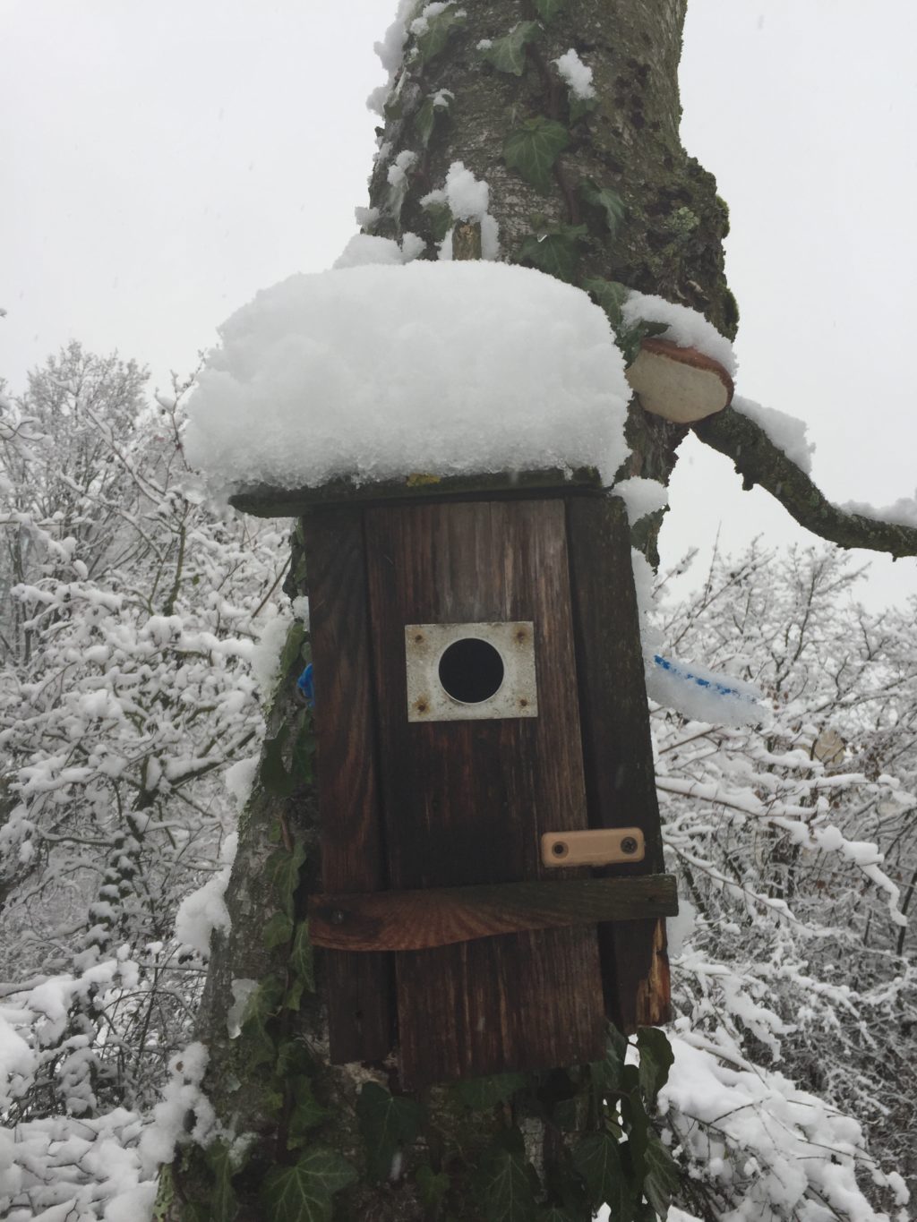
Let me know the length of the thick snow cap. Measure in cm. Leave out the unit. 21.9
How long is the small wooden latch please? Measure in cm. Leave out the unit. 5.1
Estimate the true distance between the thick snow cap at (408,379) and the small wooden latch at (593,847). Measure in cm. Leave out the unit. 25.1
